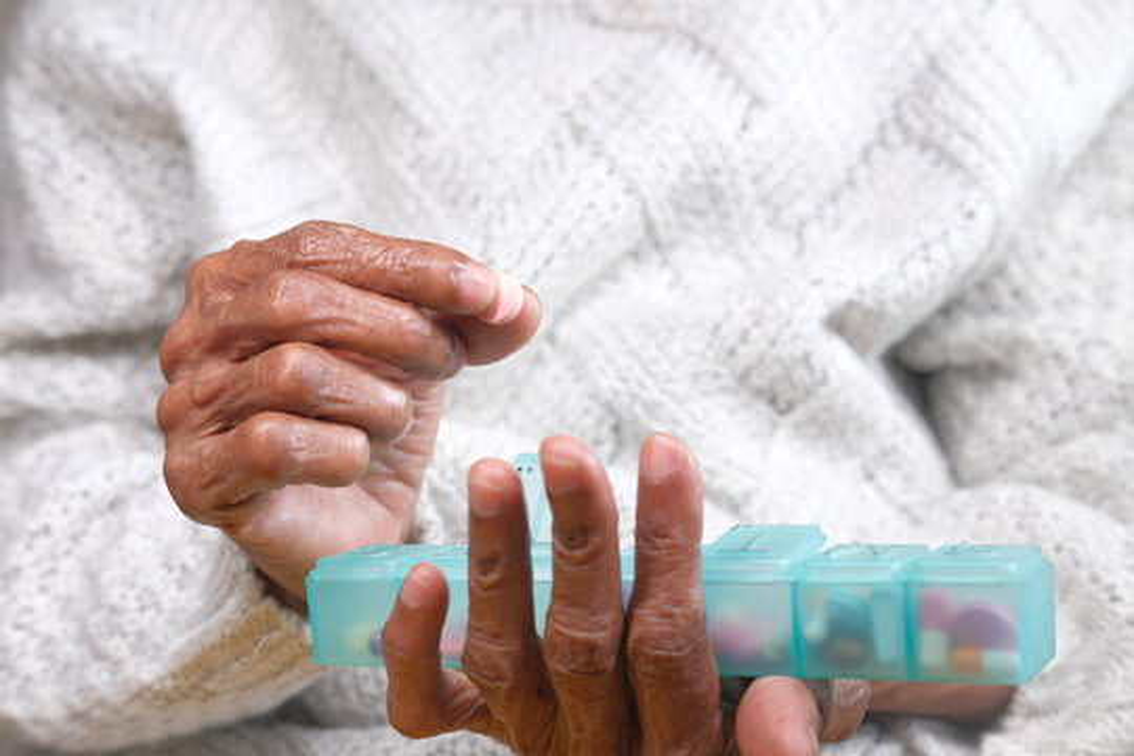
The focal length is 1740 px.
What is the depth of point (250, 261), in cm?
51.3
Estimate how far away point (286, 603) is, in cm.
55.7
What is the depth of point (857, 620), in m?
0.426
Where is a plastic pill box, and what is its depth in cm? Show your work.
Pixel: (761, 605)
Endpoints: (307, 586), (1051, 612)
Apparent size = sqrt((1051 - 307)^2 + (612 - 586)^2) = 744 px
Actual size ≈ 18.3 cm
Depth = focal length * actual size / apparent size = 1740 * 18.3 / 744 = 42.8 cm
